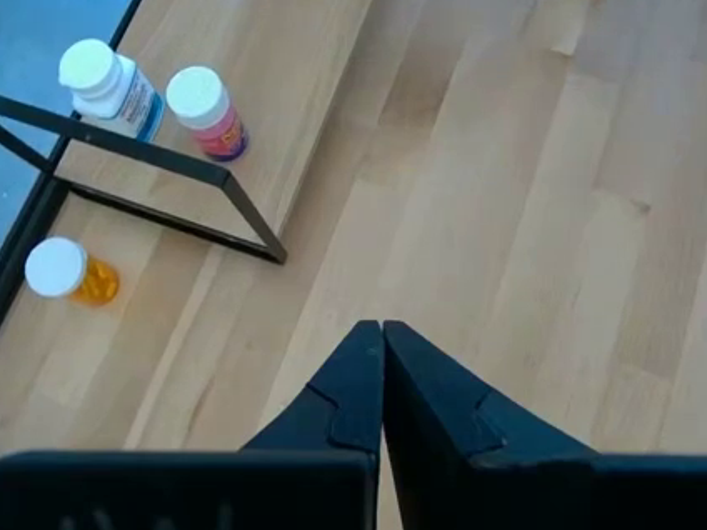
Prompt: The spot at (701, 482) and the spot at (117, 407): which of them is farther from the lens?
Options: the spot at (701, 482) | the spot at (117, 407)
Response: the spot at (117, 407)

Prompt: How far back from the lens is the spot at (607, 234)?
Options: 0.445 m | 0.227 m | 0.871 m
Response: 0.445 m

Prompt: what is distance of the spot at (431, 187) to the camera
Options: 0.213 m | 0.461 m | 0.996 m
Response: 0.461 m

